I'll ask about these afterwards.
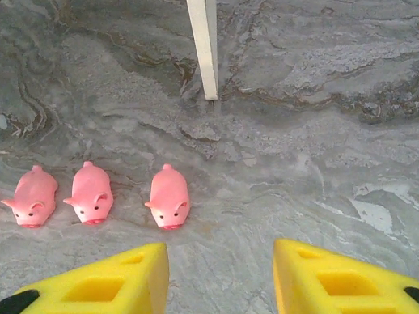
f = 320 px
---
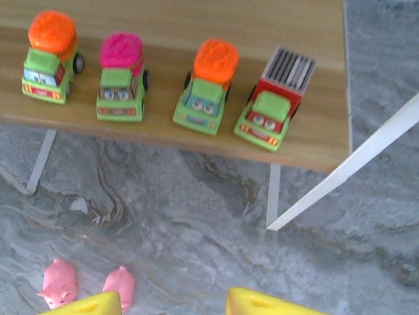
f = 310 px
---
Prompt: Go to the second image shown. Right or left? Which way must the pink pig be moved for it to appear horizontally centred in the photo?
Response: right

